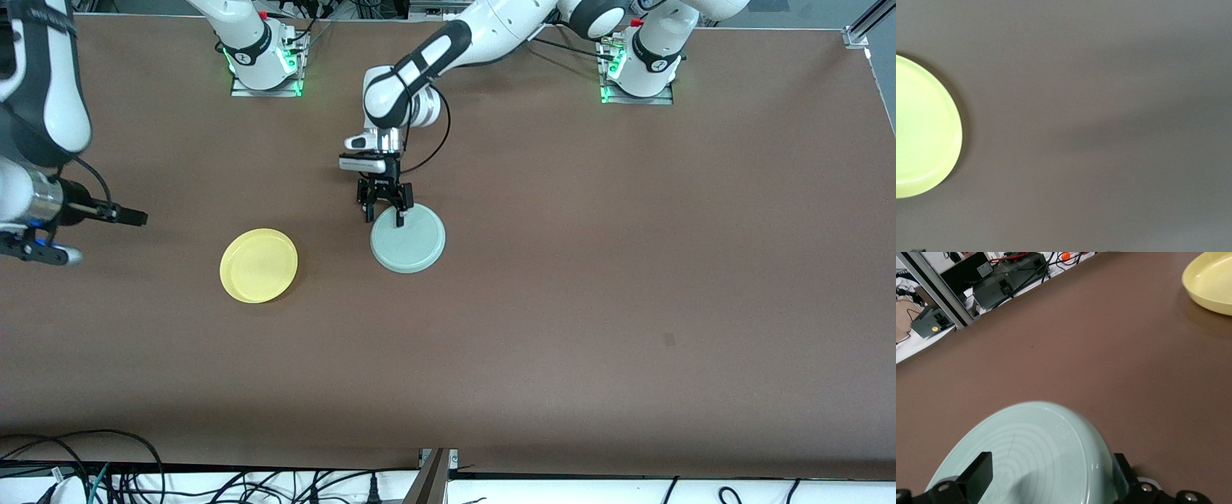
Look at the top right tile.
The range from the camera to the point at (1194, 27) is 0.378 m.
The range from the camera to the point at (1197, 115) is 0.416 m.
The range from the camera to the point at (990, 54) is 0.353 m.
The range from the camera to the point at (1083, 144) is 0.406 m.
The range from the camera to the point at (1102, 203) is 0.439 m.
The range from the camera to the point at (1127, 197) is 0.442 m.
